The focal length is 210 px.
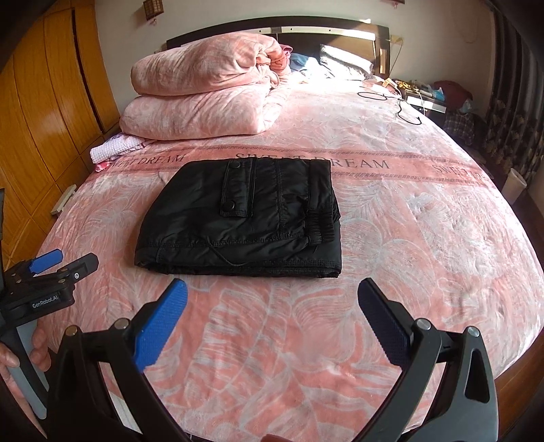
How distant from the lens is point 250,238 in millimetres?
280

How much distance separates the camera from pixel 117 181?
21.50 inches

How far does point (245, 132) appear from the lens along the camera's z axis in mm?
622

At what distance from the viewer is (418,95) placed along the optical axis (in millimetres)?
1140

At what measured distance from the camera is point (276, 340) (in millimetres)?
246

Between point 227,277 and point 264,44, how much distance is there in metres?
0.750

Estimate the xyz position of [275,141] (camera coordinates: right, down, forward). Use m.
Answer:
(0.006, -0.243, 0.593)

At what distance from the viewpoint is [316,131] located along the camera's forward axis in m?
0.629

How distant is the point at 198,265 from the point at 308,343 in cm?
18.3

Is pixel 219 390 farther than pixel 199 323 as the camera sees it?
No

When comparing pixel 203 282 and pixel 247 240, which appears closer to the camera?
pixel 247 240

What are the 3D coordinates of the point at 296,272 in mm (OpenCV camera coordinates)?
(32, 67, 280)

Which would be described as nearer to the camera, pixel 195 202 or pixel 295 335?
pixel 295 335

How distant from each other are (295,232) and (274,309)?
0.371 feet

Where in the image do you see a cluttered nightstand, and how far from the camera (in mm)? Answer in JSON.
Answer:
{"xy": [432, 102], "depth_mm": 1138}

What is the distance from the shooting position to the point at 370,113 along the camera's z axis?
743 millimetres

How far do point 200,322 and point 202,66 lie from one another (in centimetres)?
68.5

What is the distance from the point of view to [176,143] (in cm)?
65.6
